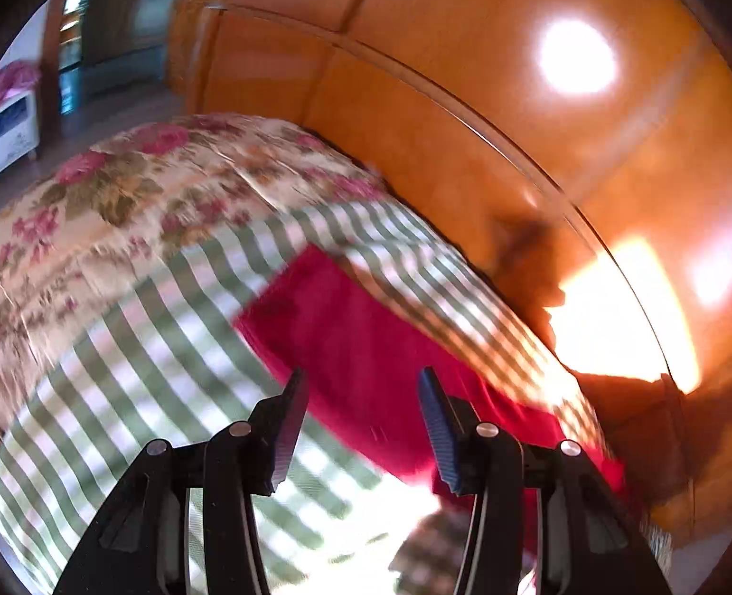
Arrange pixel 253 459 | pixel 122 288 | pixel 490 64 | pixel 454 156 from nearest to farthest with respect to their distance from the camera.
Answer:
pixel 253 459 → pixel 122 288 → pixel 490 64 → pixel 454 156

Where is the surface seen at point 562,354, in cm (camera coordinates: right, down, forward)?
(29.3, 8.3, 35.8)

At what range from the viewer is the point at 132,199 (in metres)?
0.166

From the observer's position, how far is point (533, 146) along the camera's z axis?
10.23 inches

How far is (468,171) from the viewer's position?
326 mm

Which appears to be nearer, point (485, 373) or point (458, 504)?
point (458, 504)

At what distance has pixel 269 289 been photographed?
19.8 cm

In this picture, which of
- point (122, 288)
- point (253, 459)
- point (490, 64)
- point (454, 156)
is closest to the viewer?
point (253, 459)

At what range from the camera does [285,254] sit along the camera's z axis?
0.721 ft

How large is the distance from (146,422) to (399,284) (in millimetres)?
233

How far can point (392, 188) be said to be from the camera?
0.388m

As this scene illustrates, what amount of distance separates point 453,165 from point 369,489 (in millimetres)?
354

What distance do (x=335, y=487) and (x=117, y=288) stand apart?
189 millimetres

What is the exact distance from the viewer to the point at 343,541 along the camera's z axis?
13.3 cm

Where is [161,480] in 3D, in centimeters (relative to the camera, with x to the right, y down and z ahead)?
(-5.1, 4.6, 4.9)

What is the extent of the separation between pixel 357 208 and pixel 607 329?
36.4cm

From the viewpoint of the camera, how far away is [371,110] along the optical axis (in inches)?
13.33

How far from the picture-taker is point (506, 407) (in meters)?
0.253

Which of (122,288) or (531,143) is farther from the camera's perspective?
(531,143)

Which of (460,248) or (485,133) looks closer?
(485,133)

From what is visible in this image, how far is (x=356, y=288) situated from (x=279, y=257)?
0.218 feet

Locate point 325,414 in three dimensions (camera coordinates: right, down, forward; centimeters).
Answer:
(-2.5, 7.4, 17.2)

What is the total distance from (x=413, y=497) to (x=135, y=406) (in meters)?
0.188
